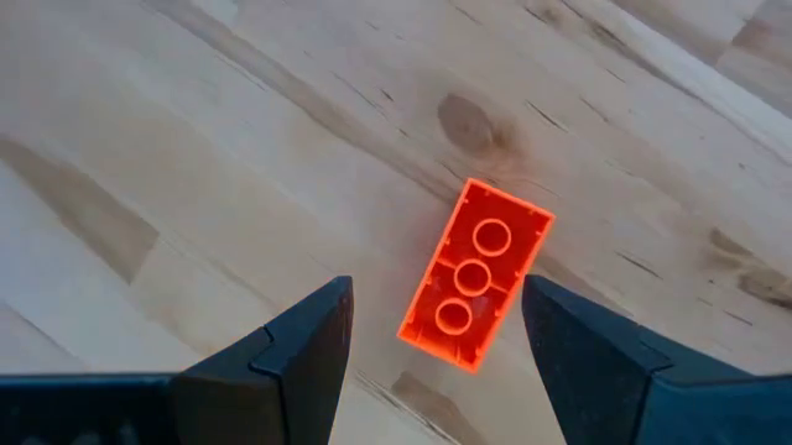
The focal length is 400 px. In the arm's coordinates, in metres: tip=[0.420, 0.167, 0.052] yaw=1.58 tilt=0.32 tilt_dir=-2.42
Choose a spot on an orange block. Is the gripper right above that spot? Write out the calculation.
Orange block: at (477, 275)
Spot straight below the gripper: (453, 263)
Error right in the image ≈ 0.008 m
Error up in the image ≈ -0.004 m
Image right, in the arm's axes = (cos(yaw), sin(yaw)) = (cos(1.58), sin(1.58)) = (-0.009, 1.000)
Image up, in the arm's axes = (-sin(yaw), cos(yaw)) = (-1.000, -0.009)
Move = error right × image right + error up × image up = 0.008 × (-0.009, 1.000) + (-0.004) × (-1.000, -0.009) = (0.004, 0.008) m
New position = tip + move = (0.420, 0.167) + (0.004, 0.008) = (0.424, 0.175) m
Length of the move = √(0.004² + 0.008²) = 0.009 m
Lined up (within 0.02 m)? 0.009 < 0.02, so yes
